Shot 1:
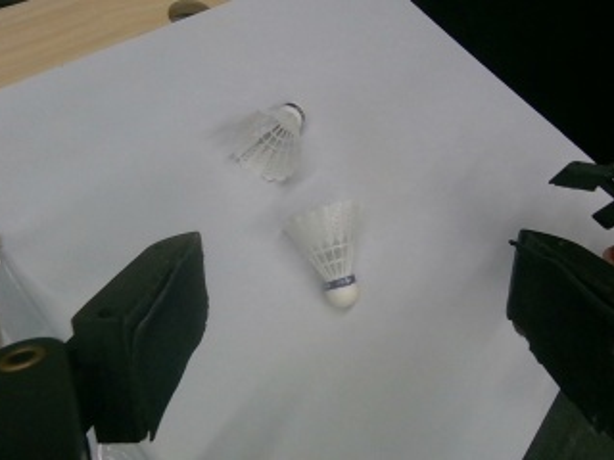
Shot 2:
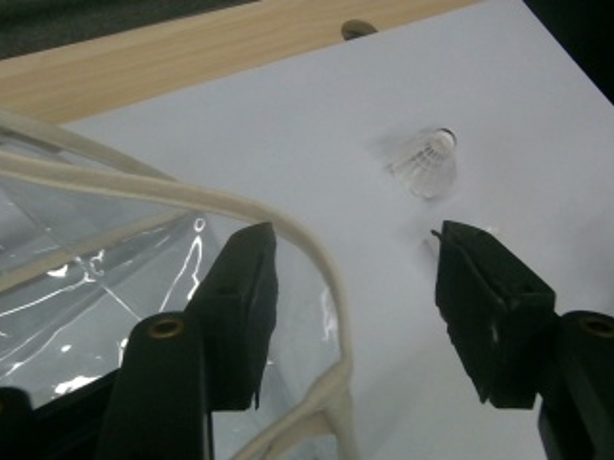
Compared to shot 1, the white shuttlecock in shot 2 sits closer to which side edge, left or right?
right

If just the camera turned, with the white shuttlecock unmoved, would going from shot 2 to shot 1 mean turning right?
yes

